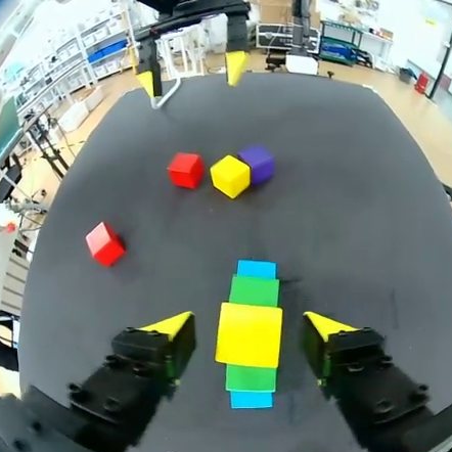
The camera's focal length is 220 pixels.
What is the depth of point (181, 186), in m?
0.25
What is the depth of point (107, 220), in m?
0.23
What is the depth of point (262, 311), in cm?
10.1
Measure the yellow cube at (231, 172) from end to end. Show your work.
Actual span ≈ 4.1 cm
Opposite edges: (219, 190), (241, 160)
Apparent span = √((241 − 219)² + (190 − 160)²) = 37 px
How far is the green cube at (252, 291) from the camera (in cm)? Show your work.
Actual span ≈ 3.1 cm
Opposite edges: (231, 289), (279, 294)
Apparent span = √((279 − 231)² + (294 − 289)²) = 48 px
Distance = focal length × actual span ÷ apparent span = 220 × 3.1 ÷ 48 = 14.2 cm
